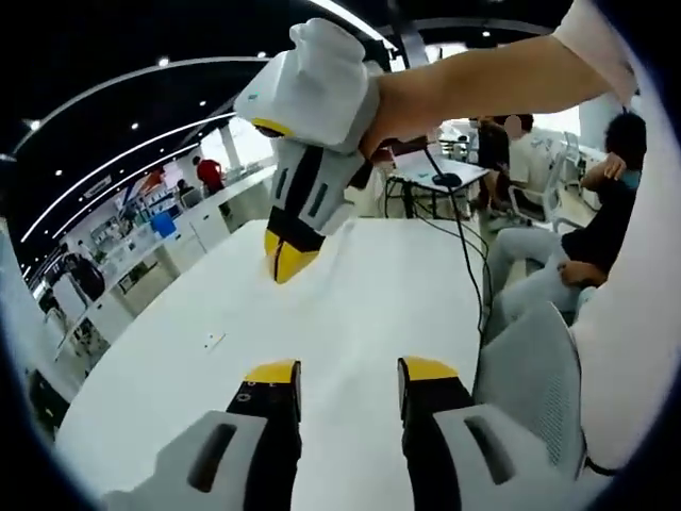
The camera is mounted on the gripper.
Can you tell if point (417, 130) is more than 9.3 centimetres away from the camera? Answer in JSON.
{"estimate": true}
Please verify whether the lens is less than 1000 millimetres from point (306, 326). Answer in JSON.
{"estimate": true}
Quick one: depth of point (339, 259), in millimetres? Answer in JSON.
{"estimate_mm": 692}
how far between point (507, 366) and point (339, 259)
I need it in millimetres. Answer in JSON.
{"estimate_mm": 542}
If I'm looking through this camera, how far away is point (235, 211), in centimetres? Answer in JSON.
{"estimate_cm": 339.4}
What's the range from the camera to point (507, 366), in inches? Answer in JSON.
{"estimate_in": 9.6}
